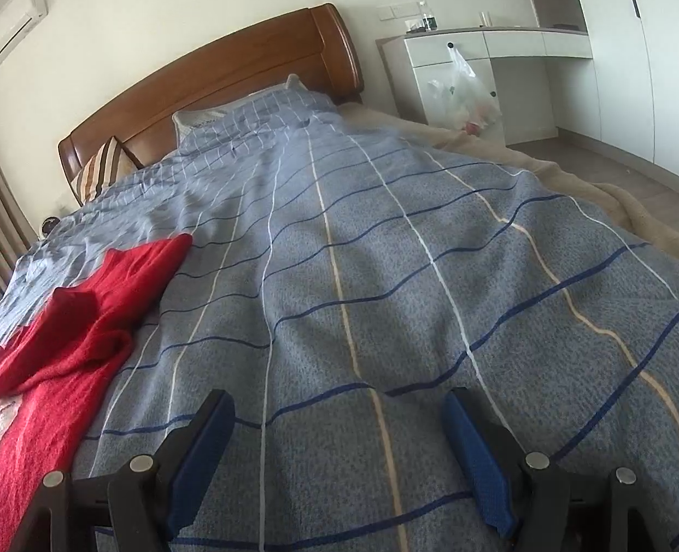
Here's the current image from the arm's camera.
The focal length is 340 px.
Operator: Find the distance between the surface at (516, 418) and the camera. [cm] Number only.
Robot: 8.9
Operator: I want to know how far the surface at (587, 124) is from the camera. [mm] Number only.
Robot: 1512
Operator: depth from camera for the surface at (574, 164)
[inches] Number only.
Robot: 58.3
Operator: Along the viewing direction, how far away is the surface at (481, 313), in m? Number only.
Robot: 0.121
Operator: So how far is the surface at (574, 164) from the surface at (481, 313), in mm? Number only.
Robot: 1963
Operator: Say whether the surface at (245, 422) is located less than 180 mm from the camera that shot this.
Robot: yes
